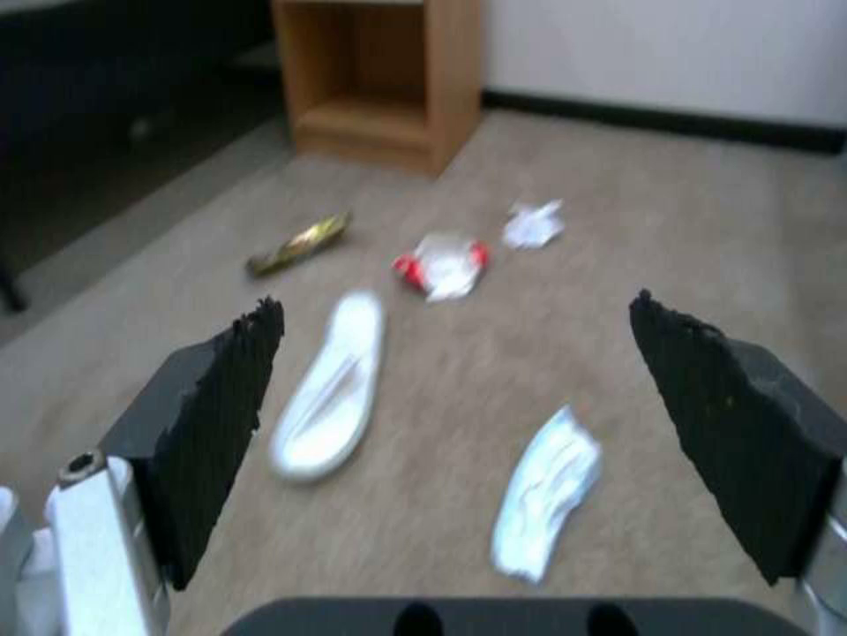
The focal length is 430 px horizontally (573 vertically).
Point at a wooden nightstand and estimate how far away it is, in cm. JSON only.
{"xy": [380, 79], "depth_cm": 124.6}
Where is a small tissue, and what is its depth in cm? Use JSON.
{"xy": [531, 226], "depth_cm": 79.7}
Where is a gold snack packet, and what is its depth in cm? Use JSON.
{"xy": [300, 243], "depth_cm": 77.4}
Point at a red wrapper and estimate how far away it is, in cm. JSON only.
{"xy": [441, 266], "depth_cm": 69.8}
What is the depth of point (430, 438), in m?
0.505
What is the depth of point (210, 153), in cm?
114.2
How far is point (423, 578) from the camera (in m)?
0.401
